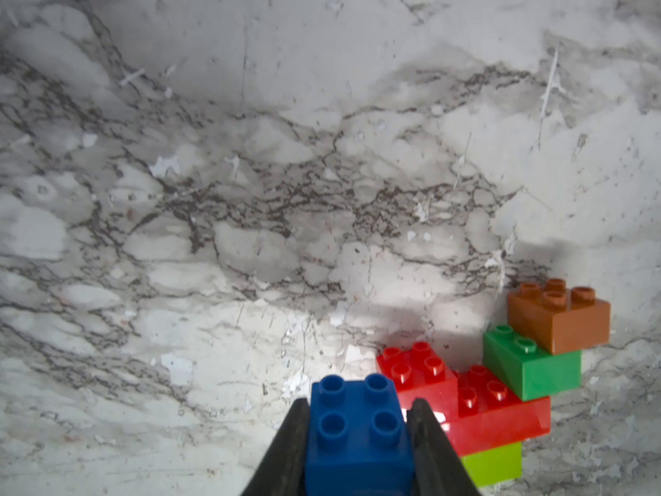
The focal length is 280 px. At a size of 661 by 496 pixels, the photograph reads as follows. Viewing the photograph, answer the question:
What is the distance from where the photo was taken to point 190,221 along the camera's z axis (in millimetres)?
134

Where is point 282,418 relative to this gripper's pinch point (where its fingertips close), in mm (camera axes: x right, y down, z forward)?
(-33, 34, 57)

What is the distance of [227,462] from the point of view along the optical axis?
15.2 centimetres

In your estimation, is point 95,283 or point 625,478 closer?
point 95,283

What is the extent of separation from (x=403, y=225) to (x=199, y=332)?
0.113 meters

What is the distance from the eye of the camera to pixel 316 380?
0.488 feet

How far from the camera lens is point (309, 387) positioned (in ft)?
0.489

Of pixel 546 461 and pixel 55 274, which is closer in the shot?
pixel 55 274

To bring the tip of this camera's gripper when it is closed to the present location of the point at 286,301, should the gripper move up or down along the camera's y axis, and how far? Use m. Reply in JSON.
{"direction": "up", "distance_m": 0.027}

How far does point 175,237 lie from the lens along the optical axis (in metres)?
0.135

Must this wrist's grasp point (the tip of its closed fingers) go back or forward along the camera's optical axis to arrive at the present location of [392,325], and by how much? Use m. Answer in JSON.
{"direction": "forward", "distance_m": 0.053}

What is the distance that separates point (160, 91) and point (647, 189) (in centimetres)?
25.9

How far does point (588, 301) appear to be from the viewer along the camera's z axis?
123 mm

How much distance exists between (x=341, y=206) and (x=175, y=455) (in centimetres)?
14.8

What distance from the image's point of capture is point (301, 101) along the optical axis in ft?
0.426

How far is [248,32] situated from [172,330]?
13.2 cm

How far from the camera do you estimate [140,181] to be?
13.1 centimetres

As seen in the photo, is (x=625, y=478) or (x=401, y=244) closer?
(x=401, y=244)

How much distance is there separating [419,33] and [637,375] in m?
0.237

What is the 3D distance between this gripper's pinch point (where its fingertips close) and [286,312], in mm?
61

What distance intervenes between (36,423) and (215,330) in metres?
0.091

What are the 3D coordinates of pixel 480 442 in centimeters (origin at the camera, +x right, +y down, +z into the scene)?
(7.0, 8.5, 12.3)

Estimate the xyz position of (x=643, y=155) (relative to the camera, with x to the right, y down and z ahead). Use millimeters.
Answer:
(178, -49, 143)

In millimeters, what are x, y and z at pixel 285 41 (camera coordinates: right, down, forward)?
(-19, -85, 126)

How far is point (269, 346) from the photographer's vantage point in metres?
0.145
